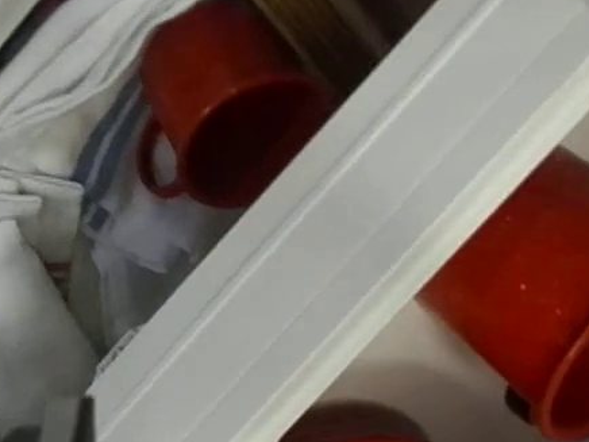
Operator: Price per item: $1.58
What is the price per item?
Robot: $1.58
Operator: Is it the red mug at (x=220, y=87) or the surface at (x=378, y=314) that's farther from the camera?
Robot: The red mug at (x=220, y=87).
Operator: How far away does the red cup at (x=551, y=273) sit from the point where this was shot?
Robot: Roughly 35.7 centimetres.
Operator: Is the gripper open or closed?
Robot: Can't tell from this view
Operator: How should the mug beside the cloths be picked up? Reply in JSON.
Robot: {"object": "red mug", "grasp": "handle or rim", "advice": "Grip gently, lift it clear of the nearby cloth, and avoid hitting the white edge."}
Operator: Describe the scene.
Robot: A white edge, like the front of a drawer, runs diagonally across the view. On its upper left, a red mug lies on its side next to folded white and bluish cloths. On the other side, another red mug and part of a further red object are on a pale surface.
